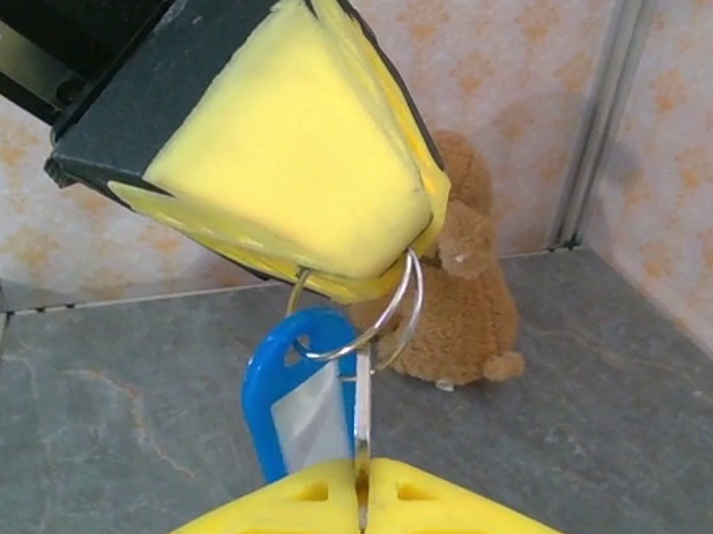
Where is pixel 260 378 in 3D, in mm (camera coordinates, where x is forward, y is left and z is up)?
(101, 15, -18)

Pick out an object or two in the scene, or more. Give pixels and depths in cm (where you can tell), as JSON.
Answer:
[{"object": "thin small silvery metal key", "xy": [361, 430]}, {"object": "thin silver wire keyring", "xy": [392, 307]}, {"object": "white label", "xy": [296, 398], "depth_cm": 10.4}]

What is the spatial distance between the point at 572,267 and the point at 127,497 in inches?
22.92

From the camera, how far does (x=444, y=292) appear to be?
573 mm

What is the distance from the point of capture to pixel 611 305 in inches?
29.24

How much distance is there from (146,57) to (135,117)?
1.7 centimetres

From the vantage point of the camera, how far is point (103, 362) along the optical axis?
1.985ft

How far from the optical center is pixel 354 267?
0.298 feet

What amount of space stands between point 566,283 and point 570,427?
9.54 inches

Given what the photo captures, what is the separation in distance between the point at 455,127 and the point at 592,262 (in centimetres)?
25.4

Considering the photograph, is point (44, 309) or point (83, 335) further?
point (44, 309)

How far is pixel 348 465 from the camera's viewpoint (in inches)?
3.48

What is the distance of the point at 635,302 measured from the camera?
29.65 inches

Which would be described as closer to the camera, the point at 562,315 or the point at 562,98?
the point at 562,315

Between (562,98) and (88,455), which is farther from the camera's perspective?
(562,98)

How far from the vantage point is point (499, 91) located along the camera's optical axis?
0.757 meters

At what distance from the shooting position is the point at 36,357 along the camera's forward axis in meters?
0.605

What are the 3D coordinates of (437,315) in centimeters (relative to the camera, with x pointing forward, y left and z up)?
(57.8, -7.4, -4.4)
